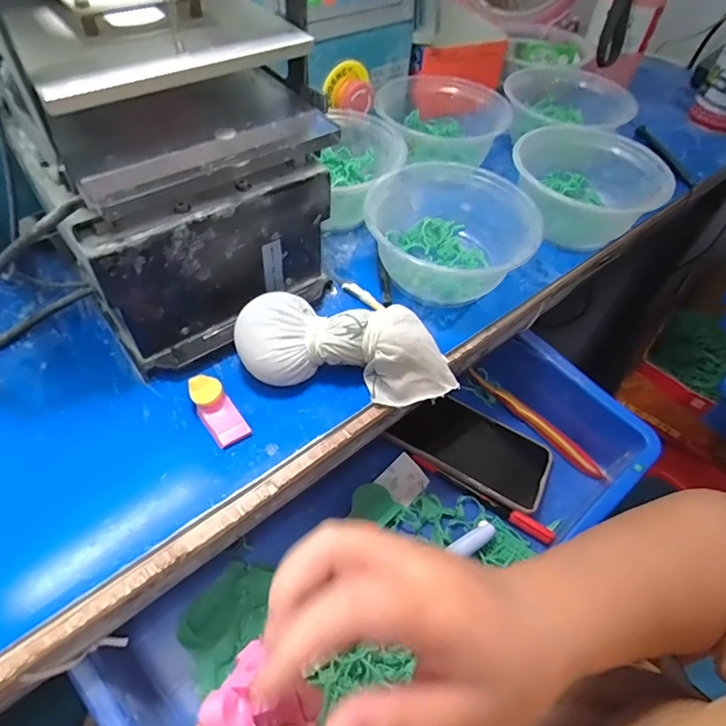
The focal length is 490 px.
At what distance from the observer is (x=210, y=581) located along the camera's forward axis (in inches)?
15.01

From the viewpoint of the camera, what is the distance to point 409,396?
1.114ft

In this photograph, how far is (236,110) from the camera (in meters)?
0.304

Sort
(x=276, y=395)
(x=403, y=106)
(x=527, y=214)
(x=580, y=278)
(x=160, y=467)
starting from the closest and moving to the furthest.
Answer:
(x=160, y=467), (x=276, y=395), (x=527, y=214), (x=580, y=278), (x=403, y=106)

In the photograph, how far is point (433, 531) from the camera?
1.373ft

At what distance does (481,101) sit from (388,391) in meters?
0.356

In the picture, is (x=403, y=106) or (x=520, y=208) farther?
(x=403, y=106)

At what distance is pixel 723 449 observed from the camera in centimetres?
60.6

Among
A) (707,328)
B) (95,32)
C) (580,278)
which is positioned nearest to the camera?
(95,32)

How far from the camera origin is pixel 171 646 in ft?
1.184

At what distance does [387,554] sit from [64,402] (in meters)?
0.254

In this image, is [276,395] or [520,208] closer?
[276,395]

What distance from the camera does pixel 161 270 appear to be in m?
0.288

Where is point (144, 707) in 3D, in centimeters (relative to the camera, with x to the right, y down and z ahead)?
(-14.1, 22.3, 31.6)

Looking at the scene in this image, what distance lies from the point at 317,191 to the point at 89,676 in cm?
32.7

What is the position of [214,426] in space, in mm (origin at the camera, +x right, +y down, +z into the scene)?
(-96, 41, 315)

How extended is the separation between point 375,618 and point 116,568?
0.172 meters

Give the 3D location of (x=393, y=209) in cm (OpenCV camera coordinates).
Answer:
(2.7, -13.5, 43.0)

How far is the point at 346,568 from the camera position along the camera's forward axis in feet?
0.609

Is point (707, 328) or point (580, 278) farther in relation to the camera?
point (707, 328)

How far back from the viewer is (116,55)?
229 millimetres

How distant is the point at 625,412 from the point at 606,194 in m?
0.214

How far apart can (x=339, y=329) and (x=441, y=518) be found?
20.6 cm
